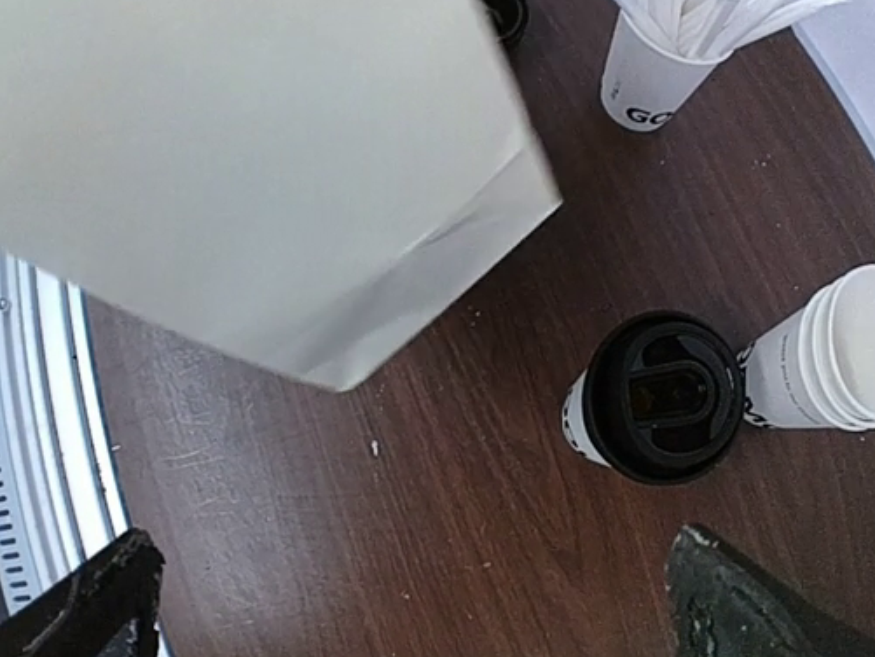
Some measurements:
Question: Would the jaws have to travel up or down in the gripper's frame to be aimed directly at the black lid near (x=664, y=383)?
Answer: down

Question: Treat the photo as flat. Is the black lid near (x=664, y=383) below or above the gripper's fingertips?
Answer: above

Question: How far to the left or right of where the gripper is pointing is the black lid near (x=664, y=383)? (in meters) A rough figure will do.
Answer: right 0.12 metres

